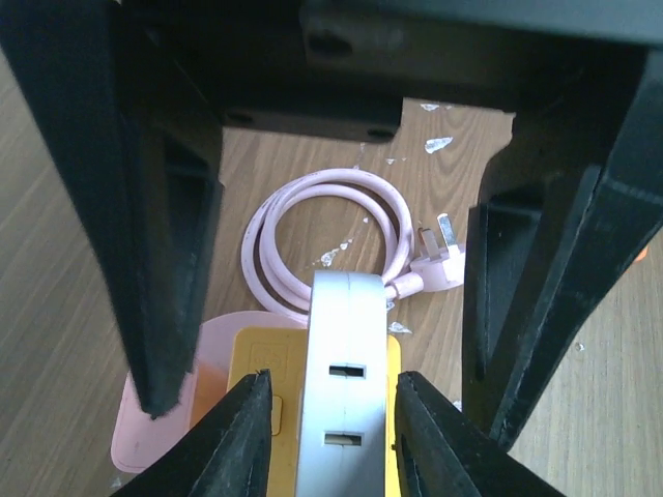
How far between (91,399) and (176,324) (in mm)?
169

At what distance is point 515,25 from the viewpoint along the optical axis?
0.06m

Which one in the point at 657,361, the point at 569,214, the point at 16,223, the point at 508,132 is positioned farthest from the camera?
the point at 508,132

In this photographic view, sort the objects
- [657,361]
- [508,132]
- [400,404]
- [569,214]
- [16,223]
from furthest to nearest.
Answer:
[508,132] → [16,223] → [657,361] → [400,404] → [569,214]

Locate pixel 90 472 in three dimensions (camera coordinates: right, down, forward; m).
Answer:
(-0.120, 0.110, 0.201)

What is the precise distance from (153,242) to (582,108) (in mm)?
81

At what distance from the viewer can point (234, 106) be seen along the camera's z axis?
10.3cm

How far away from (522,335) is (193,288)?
7.3 cm

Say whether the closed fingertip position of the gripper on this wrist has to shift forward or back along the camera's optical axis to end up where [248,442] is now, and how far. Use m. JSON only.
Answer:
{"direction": "back", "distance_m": 0.021}

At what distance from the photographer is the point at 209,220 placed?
105 mm

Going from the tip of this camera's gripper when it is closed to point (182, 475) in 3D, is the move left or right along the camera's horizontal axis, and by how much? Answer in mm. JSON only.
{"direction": "left", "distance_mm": 20}

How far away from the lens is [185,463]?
5.6 centimetres

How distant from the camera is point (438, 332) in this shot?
0.765ft

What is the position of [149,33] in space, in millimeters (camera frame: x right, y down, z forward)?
(-30, -36, 67)

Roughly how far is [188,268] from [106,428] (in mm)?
164

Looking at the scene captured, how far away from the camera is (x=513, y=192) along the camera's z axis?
9.8cm

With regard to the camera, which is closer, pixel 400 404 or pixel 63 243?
pixel 400 404

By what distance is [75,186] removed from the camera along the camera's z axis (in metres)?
0.07

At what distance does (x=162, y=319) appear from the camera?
81 millimetres

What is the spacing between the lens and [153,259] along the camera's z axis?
0.248 feet

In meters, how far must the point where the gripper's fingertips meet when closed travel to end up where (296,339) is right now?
0.05

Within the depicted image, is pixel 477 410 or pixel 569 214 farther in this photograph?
pixel 477 410

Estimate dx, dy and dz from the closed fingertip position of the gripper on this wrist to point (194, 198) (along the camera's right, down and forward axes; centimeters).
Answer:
(-3.5, -4.8, 0.6)

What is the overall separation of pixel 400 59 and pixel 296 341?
0.321 feet

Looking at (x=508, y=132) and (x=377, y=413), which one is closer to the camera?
(x=377, y=413)

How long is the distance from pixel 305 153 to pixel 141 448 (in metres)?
0.20

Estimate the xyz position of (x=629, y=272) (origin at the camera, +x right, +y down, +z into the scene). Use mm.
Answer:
(187, 12, 251)
